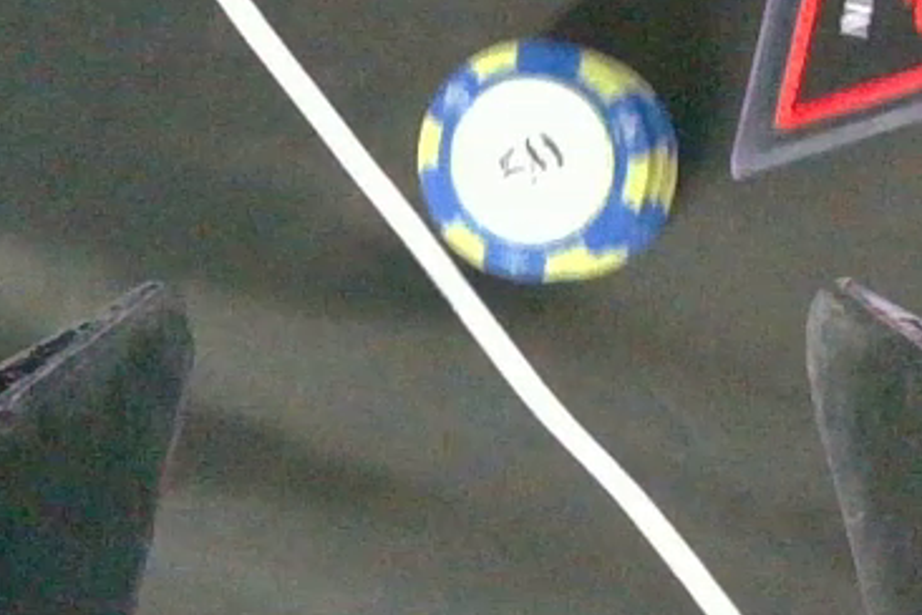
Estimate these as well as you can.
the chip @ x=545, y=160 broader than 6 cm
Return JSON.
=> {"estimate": false}
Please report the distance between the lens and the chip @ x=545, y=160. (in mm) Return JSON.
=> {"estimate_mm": 185}
